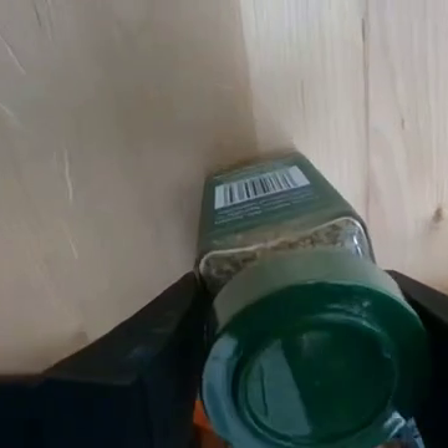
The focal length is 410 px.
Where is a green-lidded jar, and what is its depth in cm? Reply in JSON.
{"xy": [317, 368], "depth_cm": 7.2}
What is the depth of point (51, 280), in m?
0.177
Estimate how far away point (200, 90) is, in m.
0.152
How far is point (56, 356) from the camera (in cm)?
19.4
